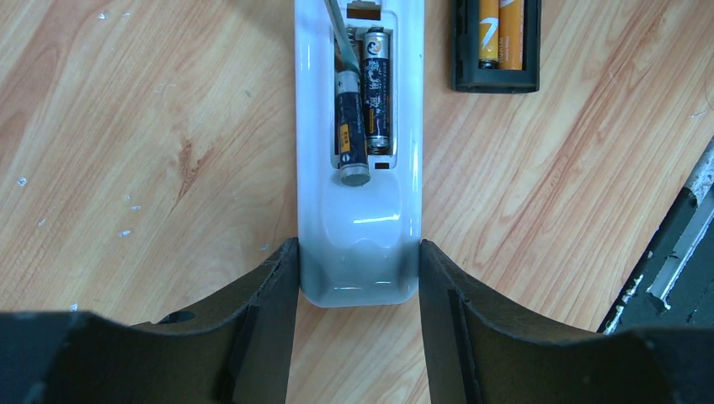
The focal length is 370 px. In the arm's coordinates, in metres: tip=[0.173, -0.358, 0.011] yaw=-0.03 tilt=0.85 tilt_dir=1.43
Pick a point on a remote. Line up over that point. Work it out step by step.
Remote: pixel (360, 202)
Going straight down, the gripper lands at: (360, 248)
Gap right in the image ~ -0.002 m
Gap up in the image ~ 0.019 m
Image right, in the arm's axes = (cos(yaw), sin(yaw)) = (cos(-0.03), sin(-0.03)) = (1.000, -0.030)
Image up, in the arm's axes = (-sin(yaw), cos(yaw)) = (0.030, 1.000)
Move = gap right * image right + gap up * image up = -0.002 * (1.000, -0.030) + 0.019 * (0.030, 1.000) = (-0.001, 0.019) m
Goal = tip + move = (0.173, -0.358) + (-0.001, 0.019) = (0.172, -0.339) m
Length of the move = sqrt((-0.001)**2 + 0.019**2) = 0.019 m
Already lined up (within 0.02 m)? 0.019 < 0.02, so yes
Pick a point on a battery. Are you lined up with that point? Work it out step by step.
Battery: pixel (350, 126)
Going straight down, the gripper lands at: (360, 248)
Gap right in the image ~ -0.006 m
Gap up in the image ~ 0.047 m
Image right, in the arm's axes = (cos(yaw), sin(yaw)) = (cos(-0.03), sin(-0.03)) = (1.000, -0.030)
Image up, in the arm's axes = (-sin(yaw), cos(yaw)) = (0.030, 1.000)
Move = gap right * image right + gap up * image up = -0.006 * (1.000, -0.030) + 0.047 * (0.030, 1.000) = (-0.005, 0.047) m
Goal = tip + move = (0.173, -0.358) + (-0.005, 0.047) = (0.168, -0.311) m
Length of the move = sqrt((-0.005)**2 + 0.047**2) = 0.047 m
Lined up (within 0.02 m)? 0.047 >= 0.02, so no
